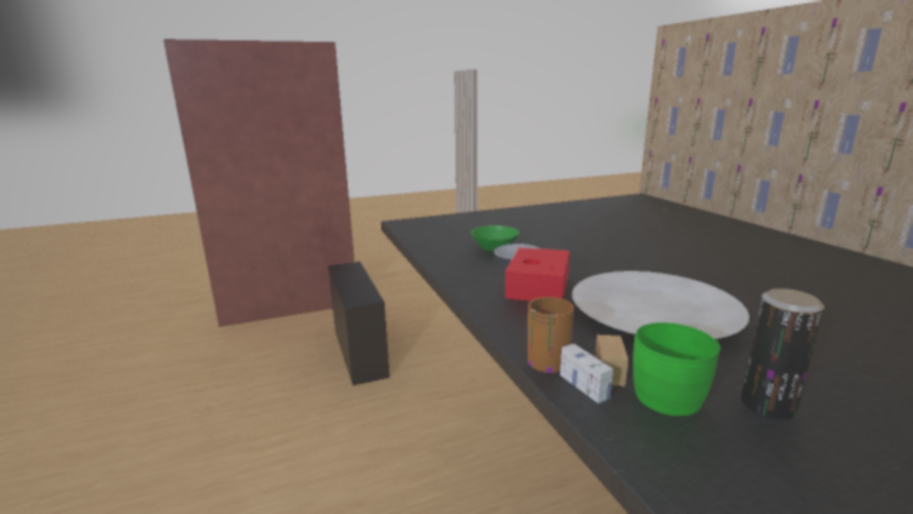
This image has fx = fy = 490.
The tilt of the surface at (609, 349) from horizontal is 1°.
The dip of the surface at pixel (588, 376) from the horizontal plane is 89°.
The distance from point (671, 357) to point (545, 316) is 14.6 centimeters.
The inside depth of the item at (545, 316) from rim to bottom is 7.8 centimeters.
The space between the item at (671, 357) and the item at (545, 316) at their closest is 7.7 centimeters.
